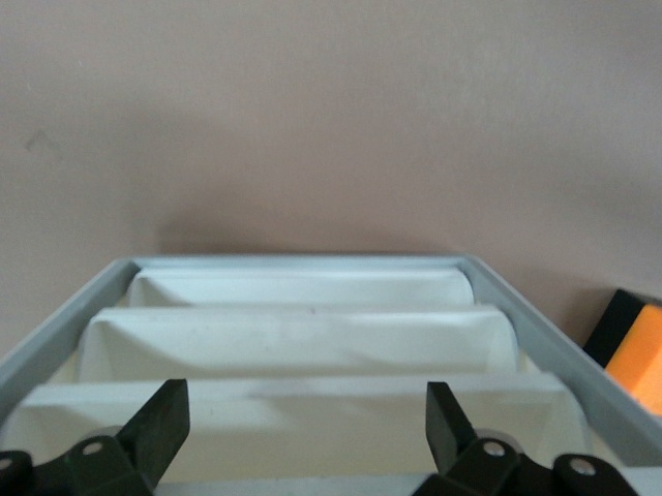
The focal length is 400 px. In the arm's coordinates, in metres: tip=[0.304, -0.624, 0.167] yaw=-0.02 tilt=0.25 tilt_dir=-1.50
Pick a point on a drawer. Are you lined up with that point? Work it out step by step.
Drawer: pixel (291, 408)
Where the gripper would land: (310, 384)
Offset right in the image ≈ -0.008 m
Offset up in the image ≈ -0.010 m
Image right, in the arm's axes = (cos(yaw), sin(yaw)) = (cos(-0.02), sin(-0.02)) = (1.000, -0.020)
Image up, in the arm's axes = (-sin(yaw), cos(yaw)) = (0.020, 1.000)
Move = offset right × image right + offset up × image up = -0.008 × (1.000, -0.020) + (-0.010) × (0.020, 1.000) = (-0.008, -0.010) m
New position = tip + move = (0.304, -0.624) + (-0.008, -0.010) = (0.296, -0.634) m
Distance to move = √((-0.008)² + (-0.010)²) = 0.013 m
Lined up (within 0.02 m)? 0.013 < 0.02, so yes
